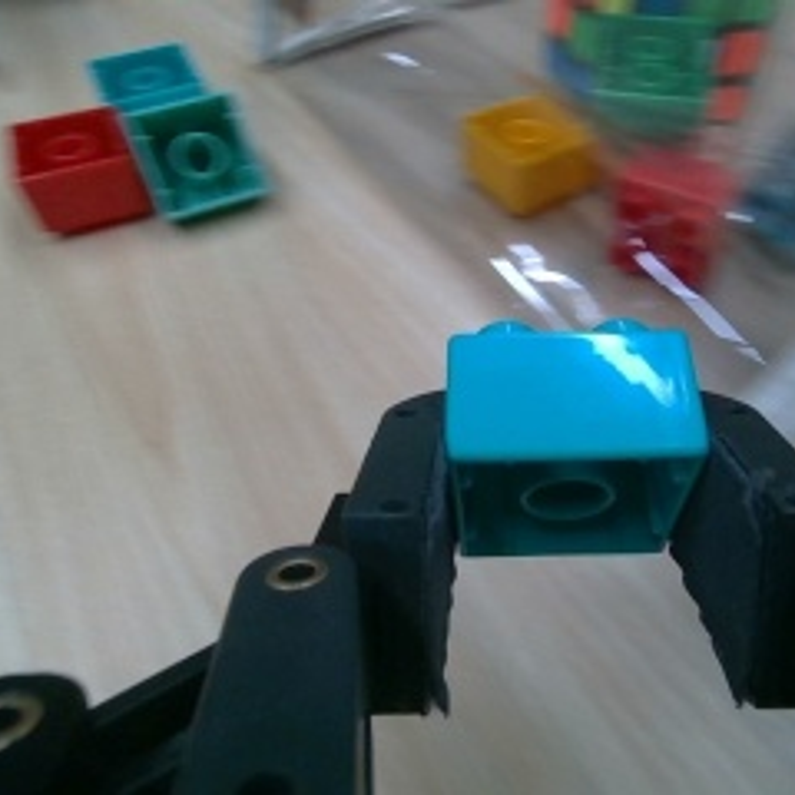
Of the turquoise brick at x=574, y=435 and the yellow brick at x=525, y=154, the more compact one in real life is the turquoise brick.
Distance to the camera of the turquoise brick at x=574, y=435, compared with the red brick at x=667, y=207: closer.
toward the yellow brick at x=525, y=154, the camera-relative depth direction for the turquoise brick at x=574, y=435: farther
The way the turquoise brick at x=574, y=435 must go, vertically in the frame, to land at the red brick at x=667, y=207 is up.
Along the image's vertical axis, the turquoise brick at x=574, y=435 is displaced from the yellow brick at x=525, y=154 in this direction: down.
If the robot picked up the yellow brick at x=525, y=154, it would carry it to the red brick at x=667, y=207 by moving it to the right in the frame.
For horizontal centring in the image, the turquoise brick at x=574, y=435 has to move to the left.
